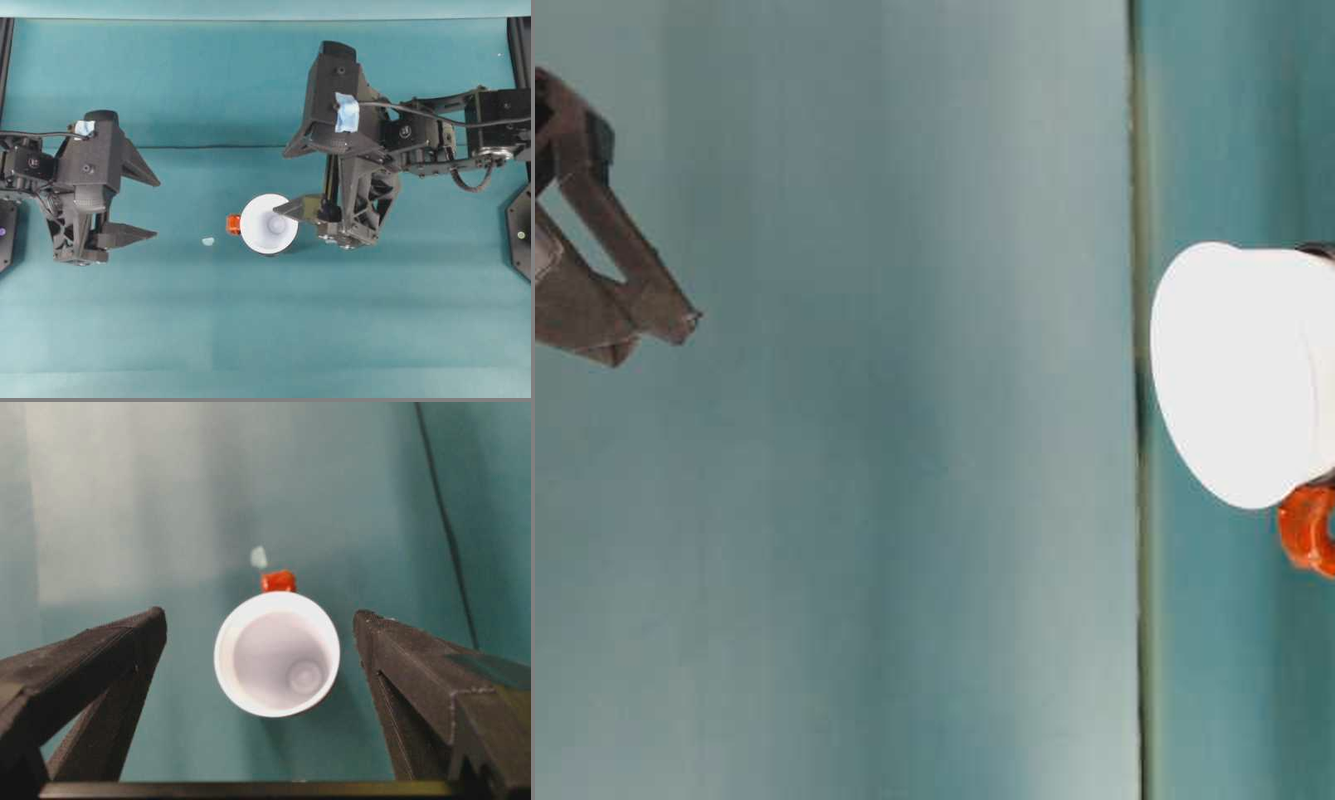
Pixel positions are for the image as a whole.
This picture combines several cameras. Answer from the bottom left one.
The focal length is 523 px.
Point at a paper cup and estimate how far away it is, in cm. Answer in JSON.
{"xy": [278, 653], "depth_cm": 37.6}
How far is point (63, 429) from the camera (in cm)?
45.1
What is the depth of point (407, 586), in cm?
40.9
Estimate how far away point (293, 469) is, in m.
0.431
